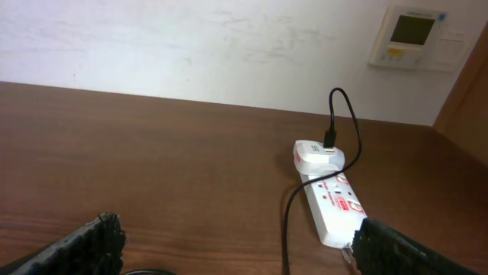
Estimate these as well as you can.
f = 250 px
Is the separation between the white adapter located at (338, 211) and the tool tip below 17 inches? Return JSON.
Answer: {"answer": true}
